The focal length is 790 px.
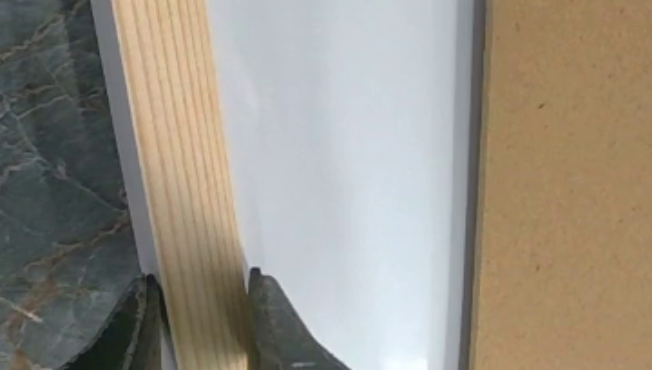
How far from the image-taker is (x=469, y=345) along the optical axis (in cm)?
19.1

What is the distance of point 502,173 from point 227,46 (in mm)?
70

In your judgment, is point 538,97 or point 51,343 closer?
point 51,343

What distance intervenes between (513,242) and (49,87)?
107mm

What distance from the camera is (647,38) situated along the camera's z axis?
178 mm

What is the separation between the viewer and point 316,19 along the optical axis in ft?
0.49

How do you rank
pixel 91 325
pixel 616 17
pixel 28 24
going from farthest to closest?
pixel 616 17, pixel 91 325, pixel 28 24

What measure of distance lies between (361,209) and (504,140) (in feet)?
0.12

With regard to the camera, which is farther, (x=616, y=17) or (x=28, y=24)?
(x=616, y=17)

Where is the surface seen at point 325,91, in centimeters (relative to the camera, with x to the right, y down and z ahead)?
(-0.1, -1.8, 15.5)

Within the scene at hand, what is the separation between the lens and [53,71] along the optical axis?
13.6 cm

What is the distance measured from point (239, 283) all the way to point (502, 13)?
76mm

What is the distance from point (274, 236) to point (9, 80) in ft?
0.20

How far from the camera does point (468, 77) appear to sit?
16.9cm

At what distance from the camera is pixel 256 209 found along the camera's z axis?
157 millimetres

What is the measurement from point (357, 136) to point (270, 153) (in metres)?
0.02

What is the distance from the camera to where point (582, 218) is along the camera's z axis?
18.6cm

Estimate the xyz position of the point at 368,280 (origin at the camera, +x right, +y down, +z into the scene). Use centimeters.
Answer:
(0.9, 2.1, 17.4)

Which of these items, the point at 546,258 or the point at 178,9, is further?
the point at 546,258

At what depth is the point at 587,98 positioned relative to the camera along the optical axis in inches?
7.04

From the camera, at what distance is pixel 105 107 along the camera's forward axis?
0.14m

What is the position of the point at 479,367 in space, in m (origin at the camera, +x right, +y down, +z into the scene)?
(0.035, 0.043, 0.190)

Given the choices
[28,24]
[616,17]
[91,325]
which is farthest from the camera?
[616,17]
